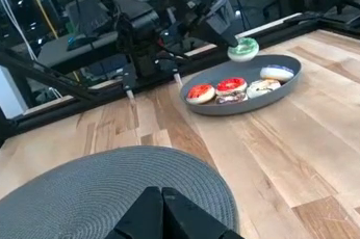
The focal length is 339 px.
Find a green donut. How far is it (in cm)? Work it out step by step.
Pixel: (243, 50)
Edge pixels: (228, 48), (258, 50)
Span in pixels = sqrt((258 - 228)^2 + (50 - 48)^2) = 30 px
Actual span ≈ 5.0 cm
Depth = focal length * actual span / span in pixels = 339 * 5.0 / 30 = 56.5 cm
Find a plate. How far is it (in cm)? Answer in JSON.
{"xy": [282, 84], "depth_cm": 51.0}
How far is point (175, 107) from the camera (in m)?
0.591
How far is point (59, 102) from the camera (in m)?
0.813
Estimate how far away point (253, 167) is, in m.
0.370
